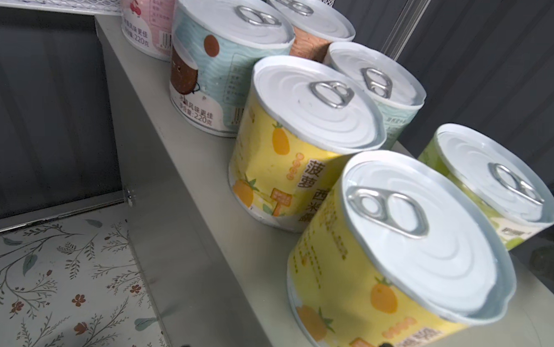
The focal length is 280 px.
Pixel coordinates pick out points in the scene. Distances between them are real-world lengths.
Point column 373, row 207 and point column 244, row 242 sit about 7 cm from each other.
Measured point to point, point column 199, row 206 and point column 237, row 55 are 8 cm apart.
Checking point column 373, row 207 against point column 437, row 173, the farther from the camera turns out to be point column 437, row 173.
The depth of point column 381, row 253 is 9 cm.
